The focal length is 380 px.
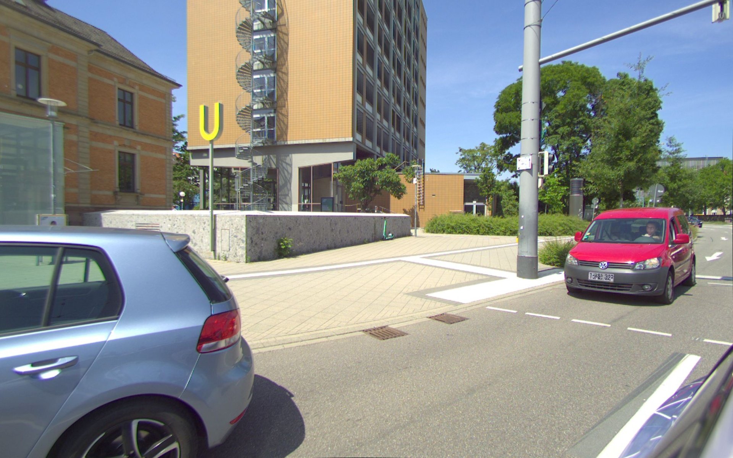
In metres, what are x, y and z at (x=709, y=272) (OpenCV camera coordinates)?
(9.70, 1.28, 10.56)

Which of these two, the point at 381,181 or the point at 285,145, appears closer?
the point at 381,181

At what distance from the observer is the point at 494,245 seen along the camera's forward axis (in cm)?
1706

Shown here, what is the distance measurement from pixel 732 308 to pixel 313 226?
1092 centimetres

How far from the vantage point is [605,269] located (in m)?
7.07

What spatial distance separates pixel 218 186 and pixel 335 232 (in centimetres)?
4412

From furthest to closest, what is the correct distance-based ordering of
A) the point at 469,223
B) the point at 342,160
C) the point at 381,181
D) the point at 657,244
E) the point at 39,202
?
the point at 342,160
the point at 381,181
the point at 469,223
the point at 39,202
the point at 657,244

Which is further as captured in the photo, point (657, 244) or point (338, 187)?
point (338, 187)

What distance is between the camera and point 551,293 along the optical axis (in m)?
7.91

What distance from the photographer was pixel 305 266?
1018 centimetres

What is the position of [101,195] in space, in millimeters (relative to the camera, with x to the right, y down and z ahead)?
(-16531, -1748, 24086)

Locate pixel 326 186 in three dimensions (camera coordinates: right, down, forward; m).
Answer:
(-3.50, -3.72, 38.43)

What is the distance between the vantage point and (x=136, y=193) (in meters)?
26.2

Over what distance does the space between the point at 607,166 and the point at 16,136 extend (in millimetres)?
20543

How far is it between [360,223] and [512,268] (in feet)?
25.4

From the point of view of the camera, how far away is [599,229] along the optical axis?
359 inches

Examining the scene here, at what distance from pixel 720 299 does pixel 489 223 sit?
20.4 meters

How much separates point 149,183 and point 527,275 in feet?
87.9

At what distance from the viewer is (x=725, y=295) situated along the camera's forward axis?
24.3 feet

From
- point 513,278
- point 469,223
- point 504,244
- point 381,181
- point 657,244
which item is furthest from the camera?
point 381,181

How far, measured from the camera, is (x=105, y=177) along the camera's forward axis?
79.8 feet

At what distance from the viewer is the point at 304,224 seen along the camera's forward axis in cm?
1325
